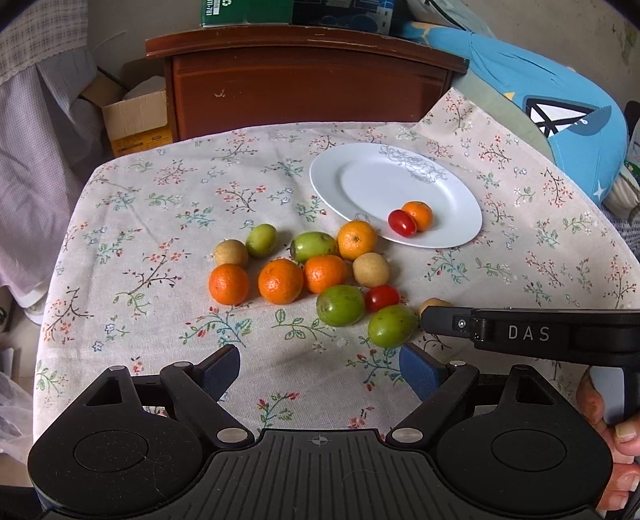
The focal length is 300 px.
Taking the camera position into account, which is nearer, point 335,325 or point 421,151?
point 335,325

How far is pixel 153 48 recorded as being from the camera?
0.785 ft

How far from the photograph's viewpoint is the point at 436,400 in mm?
74

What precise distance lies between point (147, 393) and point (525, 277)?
333mm

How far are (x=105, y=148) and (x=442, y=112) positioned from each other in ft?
1.99

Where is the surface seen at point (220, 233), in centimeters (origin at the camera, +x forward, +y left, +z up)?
(25.9, 9.2, 3.9)

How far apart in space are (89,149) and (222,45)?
32.1cm

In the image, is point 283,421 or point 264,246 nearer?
point 283,421

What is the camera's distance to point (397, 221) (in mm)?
254

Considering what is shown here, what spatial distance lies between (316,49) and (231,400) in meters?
0.41

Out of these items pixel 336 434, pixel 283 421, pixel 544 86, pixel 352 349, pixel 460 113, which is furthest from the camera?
pixel 460 113

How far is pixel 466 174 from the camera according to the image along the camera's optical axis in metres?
0.39

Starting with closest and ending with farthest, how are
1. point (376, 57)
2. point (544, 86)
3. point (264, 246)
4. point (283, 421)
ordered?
1. point (283, 421)
2. point (264, 246)
3. point (544, 86)
4. point (376, 57)

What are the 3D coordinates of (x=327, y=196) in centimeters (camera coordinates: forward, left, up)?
(28.4, -0.6, 7.8)

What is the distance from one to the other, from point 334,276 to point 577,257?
0.34 meters

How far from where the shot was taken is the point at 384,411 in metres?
0.17

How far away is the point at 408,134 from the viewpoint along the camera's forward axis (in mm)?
434

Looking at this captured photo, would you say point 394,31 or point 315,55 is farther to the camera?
point 394,31

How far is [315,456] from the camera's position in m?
0.05

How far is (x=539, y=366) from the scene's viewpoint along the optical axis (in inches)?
7.64

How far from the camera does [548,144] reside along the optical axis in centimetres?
28.5

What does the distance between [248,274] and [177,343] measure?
3.05 inches

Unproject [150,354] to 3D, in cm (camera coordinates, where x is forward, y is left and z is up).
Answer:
(17.4, 11.6, -5.3)
